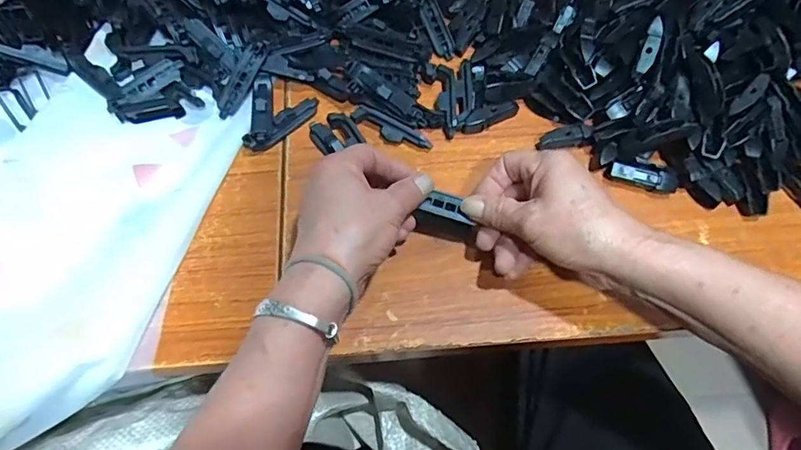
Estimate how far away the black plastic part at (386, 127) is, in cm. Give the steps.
Opposite edges: (354, 110), (430, 149)
Actual span ~ 7.4 cm
Apparent span = sqrt((430 - 354)**2 + (149 - 110)**2) = 85 px
Focal length ~ 510 px
Depth = focal length * actual span / apparent span = 510 * 7.4 / 85 = 44.4 cm
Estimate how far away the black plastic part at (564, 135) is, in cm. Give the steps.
Opposite edges: (539, 139), (592, 133)
Actual span ~ 4.7 cm
Apparent span = sqrt((592 - 539)**2 + (139 - 133)**2) = 53 px
Depth = focal length * actual span / apparent span = 510 * 4.7 / 53 = 45.2 cm
